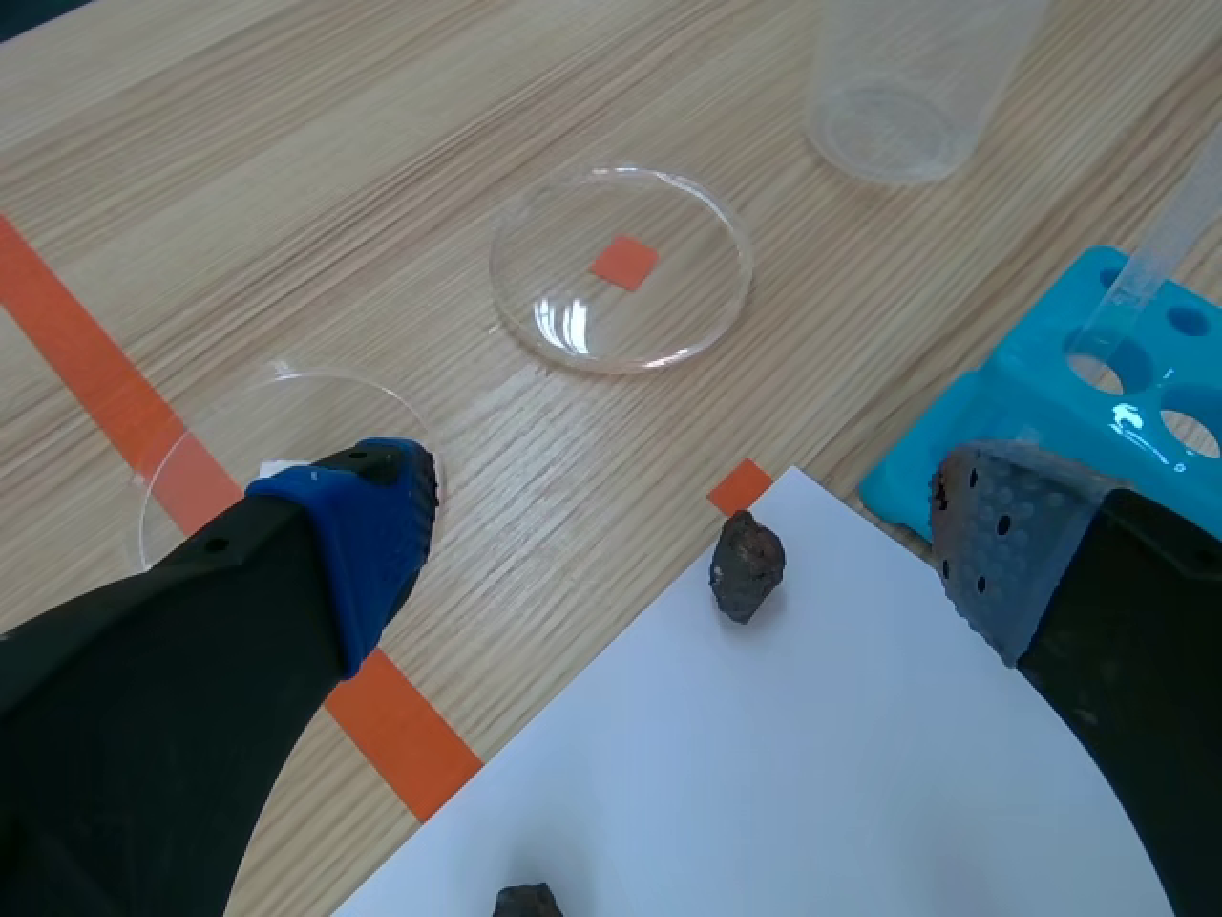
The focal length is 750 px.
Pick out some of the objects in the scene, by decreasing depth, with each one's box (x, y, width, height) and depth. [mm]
orange square: [590, 235, 69, 57]; 267 mm
clear petri dish: [489, 166, 265, 207]; 265 mm
clear plastic cup: [806, 0, 242, 183]; 255 mm
clear petri dish: [132, 369, 313, 202]; 238 mm
orange tape strip: [708, 458, 65, 58]; 224 mm
dark brown rock: [710, 510, 75, 113]; 192 mm
orange tape strip: [0, 216, 481, 604]; 192 mm
white paper sheet: [338, 470, 832, 447]; 188 mm
blue tube rack: [861, 246, 361, 295]; 156 mm
clear plastic tube: [1067, 126, 155, 262]; 132 mm

